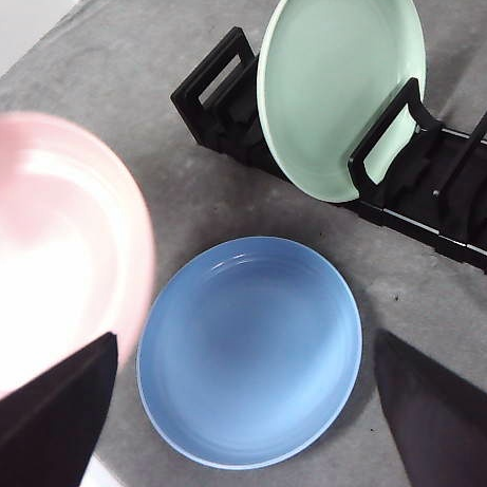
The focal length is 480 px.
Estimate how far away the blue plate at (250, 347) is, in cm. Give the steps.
Physical span ~ 19.1 cm
Edges: (138, 352), (360, 352)
Apparent span = 360 - 138 = 222 px
Distance = focal length * physical span / apparent span = 480 * 19.1 / 222 = 41.3 cm
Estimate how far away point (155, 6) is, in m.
0.786
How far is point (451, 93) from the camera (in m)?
0.496
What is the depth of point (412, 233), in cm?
42.3
